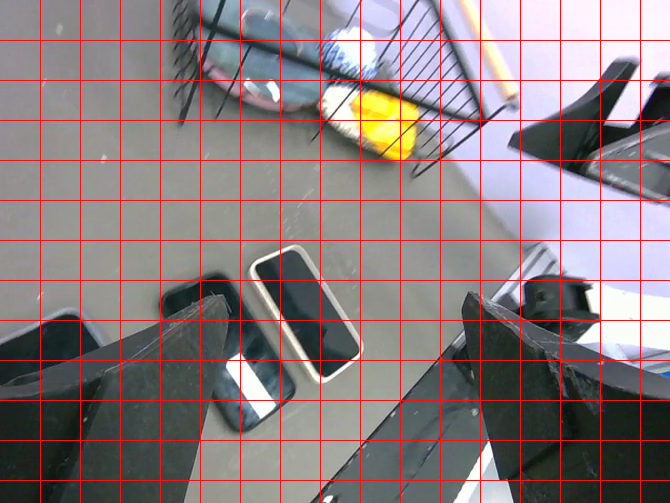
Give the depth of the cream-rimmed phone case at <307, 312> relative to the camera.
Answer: Maybe 18.0 in.
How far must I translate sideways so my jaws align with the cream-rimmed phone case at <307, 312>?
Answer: That's 1.6 in to the left.
